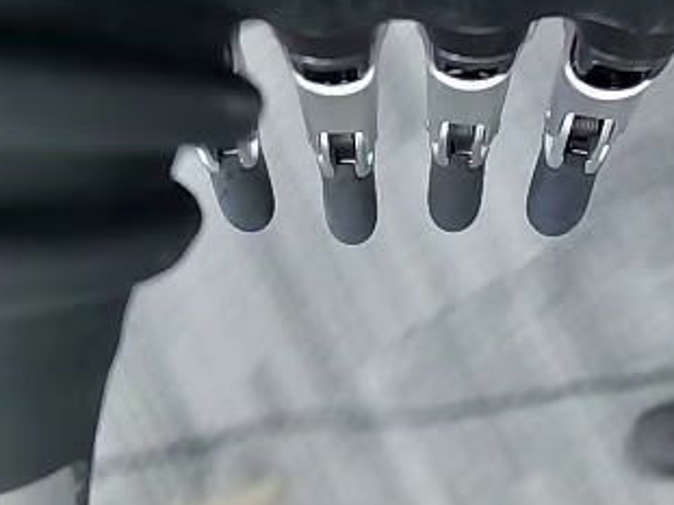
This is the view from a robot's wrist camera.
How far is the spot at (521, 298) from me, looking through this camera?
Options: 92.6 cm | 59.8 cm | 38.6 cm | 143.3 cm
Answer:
59.8 cm
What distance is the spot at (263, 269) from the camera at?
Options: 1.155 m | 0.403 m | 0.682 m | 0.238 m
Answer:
0.682 m
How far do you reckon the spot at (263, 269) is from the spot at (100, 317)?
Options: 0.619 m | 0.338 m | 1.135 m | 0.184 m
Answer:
0.619 m
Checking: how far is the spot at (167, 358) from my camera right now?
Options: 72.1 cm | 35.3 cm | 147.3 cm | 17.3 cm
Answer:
72.1 cm
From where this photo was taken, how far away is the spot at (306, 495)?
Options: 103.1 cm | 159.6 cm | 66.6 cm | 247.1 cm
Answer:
66.6 cm
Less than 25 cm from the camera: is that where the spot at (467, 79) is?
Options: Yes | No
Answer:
Yes
